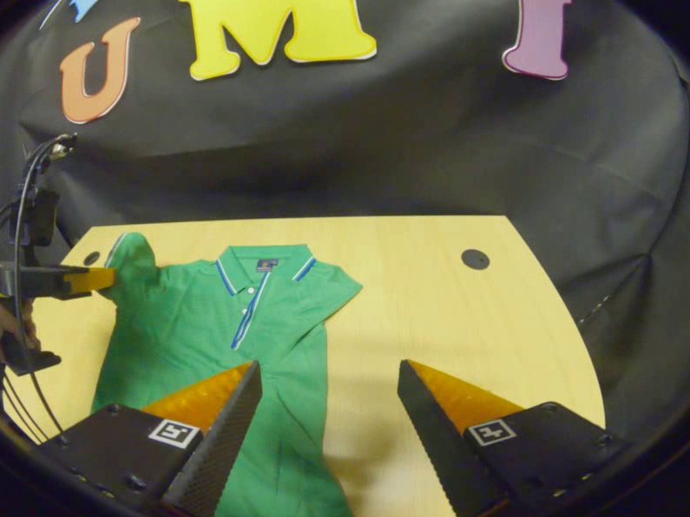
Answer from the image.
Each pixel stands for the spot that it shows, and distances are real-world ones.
What's the distance between point (421, 312) and point (535, 310)?
around 20.3 centimetres
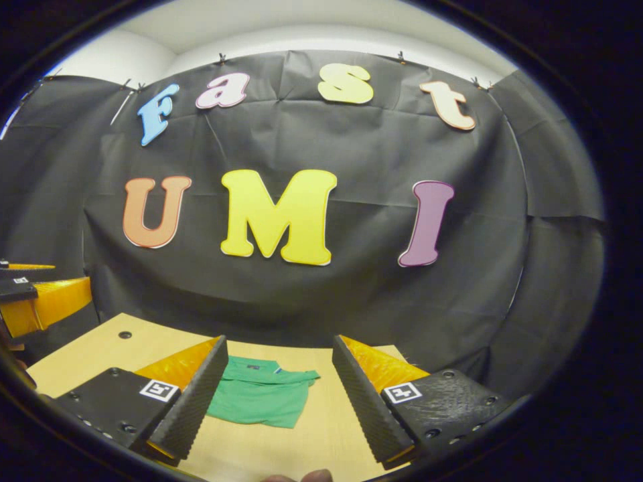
What's the distance between point (291, 229) and point (292, 116)?
around 46.4 centimetres
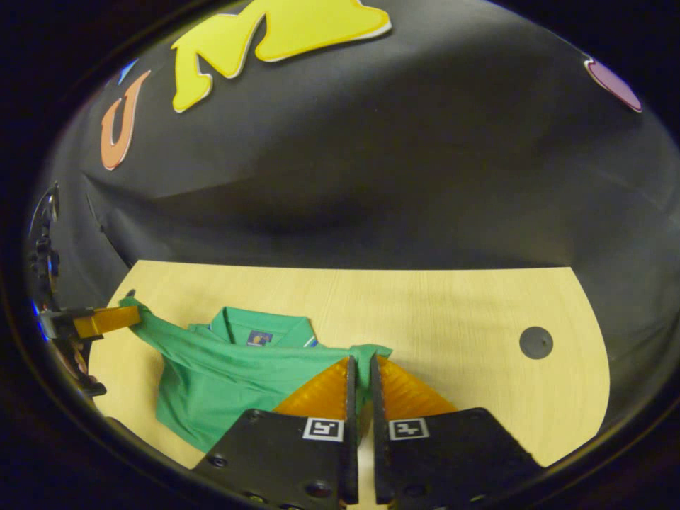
What's the distance between point (351, 236) and point (544, 240)?
around 30.8 centimetres
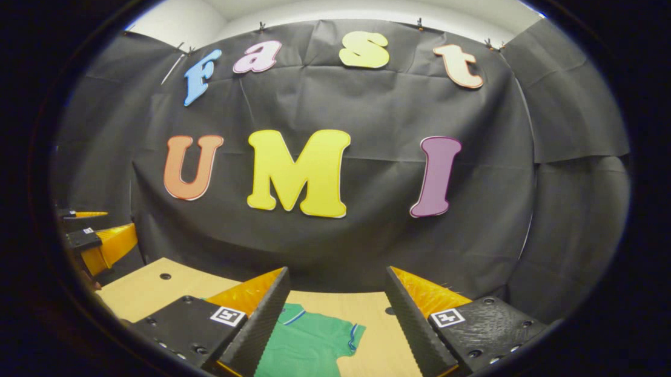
What's the distance between point (188, 207) and point (376, 95)?
around 90.2 centimetres
